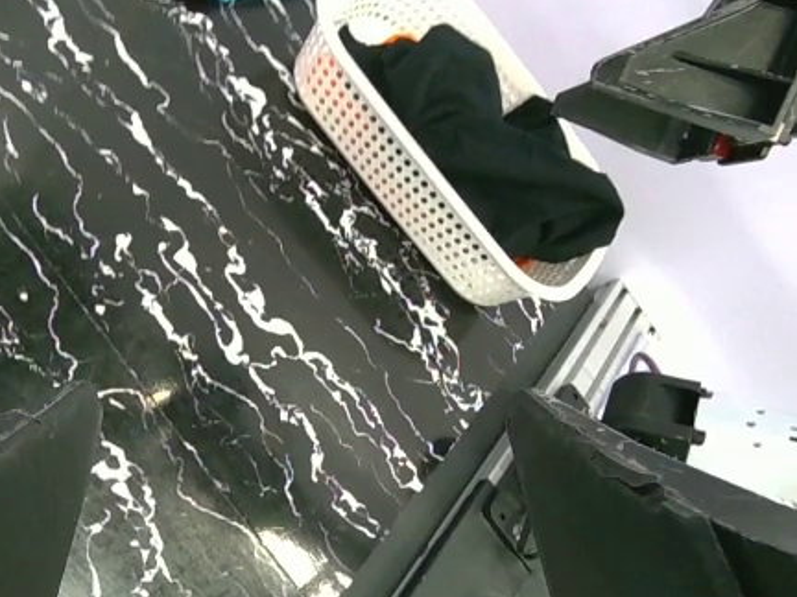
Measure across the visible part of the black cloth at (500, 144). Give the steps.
Real size ≈ 24.2 cm
Opposite edges: (421, 42), (584, 252)
Size in the image = √((584 − 421)² + (252 − 42)²) = 266 px
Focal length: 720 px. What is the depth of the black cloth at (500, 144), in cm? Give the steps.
Distance from the camera = focal length × real size / size in the image = 720 × 24.2 / 266 = 65.5 cm
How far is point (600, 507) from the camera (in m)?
0.106
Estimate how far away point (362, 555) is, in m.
0.520
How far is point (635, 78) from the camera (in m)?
0.324
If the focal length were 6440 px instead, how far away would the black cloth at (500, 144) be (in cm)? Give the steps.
Distance from the camera = focal length × real size / size in the image = 6440 × 24.2 / 266 = 585.9 cm
